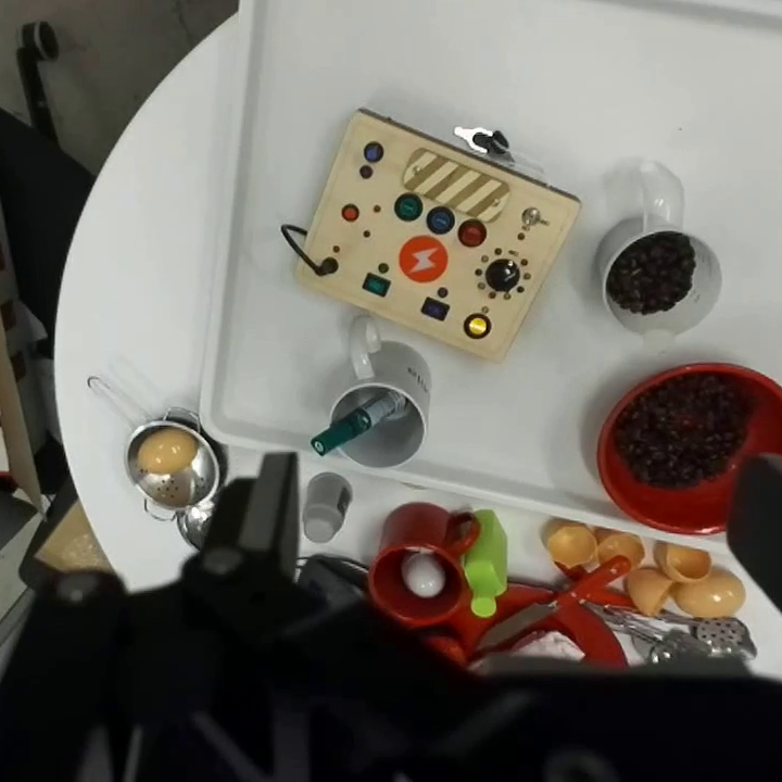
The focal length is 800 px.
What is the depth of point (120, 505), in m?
0.85
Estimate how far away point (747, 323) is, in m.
0.67
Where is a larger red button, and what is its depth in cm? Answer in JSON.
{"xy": [420, 253], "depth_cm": 65.4}
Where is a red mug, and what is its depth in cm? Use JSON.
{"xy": [434, 530], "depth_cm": 77.7}
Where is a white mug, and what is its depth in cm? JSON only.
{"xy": [387, 362], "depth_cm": 70.1}
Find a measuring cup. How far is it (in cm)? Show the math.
Position in the image: (643, 183)
Opposite edges: (610, 175), (685, 331)
Size in the image = √((685 - 610)² + (331 - 175)²) = 173 px
Real size ≈ 14.7 cm
Depth = focal length · real size / size in the image = 800 · 14.7 / 173 = 68.0 cm
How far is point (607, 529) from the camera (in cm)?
79.6
